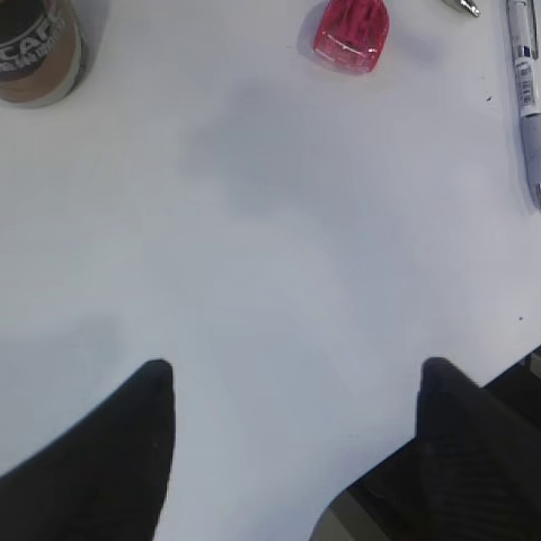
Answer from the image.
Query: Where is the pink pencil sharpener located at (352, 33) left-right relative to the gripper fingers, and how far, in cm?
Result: 3.1 cm right
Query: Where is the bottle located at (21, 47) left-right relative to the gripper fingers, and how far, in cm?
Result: 11.3 cm left
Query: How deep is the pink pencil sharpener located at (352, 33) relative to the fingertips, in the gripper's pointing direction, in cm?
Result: 21.9 cm
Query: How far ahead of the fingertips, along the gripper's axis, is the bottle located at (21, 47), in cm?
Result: 14.5 cm
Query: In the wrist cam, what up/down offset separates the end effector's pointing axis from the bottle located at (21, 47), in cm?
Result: 6.9 cm up
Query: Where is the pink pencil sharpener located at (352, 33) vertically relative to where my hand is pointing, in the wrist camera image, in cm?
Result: 7.5 cm up
